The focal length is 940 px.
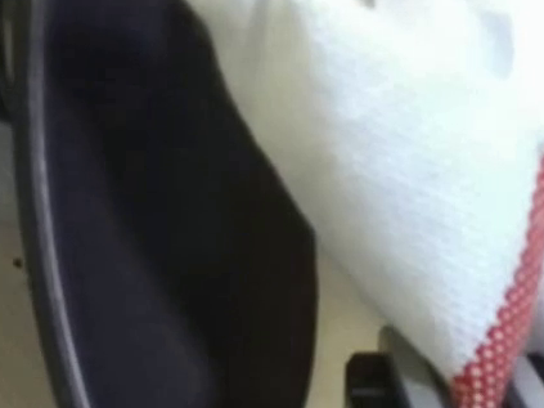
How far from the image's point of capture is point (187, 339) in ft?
0.647

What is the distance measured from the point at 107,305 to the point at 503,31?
0.093 metres

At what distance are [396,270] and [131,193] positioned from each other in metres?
0.073

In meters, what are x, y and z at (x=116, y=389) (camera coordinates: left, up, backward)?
(0.031, -0.037, -0.185)

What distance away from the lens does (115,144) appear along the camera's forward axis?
198 mm

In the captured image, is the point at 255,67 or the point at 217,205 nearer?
the point at 255,67

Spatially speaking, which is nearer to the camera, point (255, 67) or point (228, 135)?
point (255, 67)

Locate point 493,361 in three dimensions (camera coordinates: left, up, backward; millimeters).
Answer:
(-33, -24, -141)

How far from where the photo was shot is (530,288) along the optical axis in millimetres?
145

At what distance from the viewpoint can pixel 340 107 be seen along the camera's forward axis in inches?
5.78

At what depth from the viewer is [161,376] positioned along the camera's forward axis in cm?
19.2

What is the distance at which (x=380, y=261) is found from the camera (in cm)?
14.8

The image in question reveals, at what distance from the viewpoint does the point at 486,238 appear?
0.144m

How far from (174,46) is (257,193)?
0.036m

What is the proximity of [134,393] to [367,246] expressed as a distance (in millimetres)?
65

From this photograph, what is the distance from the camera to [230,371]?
0.198 meters

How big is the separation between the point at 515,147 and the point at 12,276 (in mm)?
159

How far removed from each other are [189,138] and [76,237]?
33mm

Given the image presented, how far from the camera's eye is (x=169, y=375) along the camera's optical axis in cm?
19.3

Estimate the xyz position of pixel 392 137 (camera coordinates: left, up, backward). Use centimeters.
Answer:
(-1.8, 1.0, -14.6)
